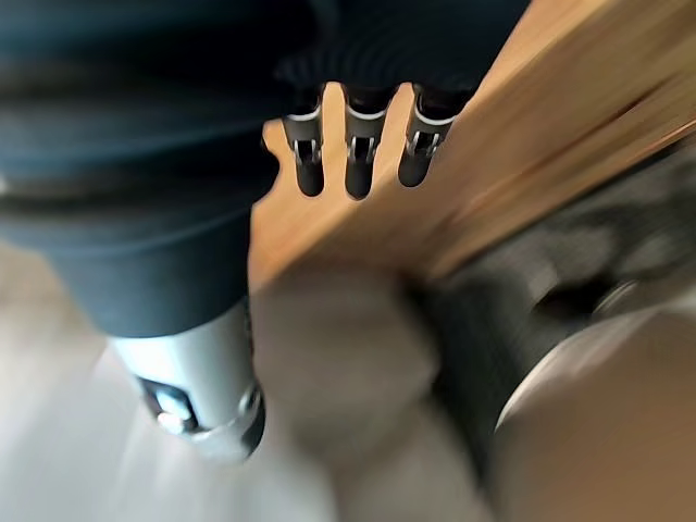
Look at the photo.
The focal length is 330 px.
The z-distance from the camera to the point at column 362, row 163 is 157 millimetres.
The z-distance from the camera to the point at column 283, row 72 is 56 millimetres.
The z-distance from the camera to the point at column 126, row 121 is 42 millimetres.
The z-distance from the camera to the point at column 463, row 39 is 63 millimetres.
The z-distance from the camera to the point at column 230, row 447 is 141 millimetres.
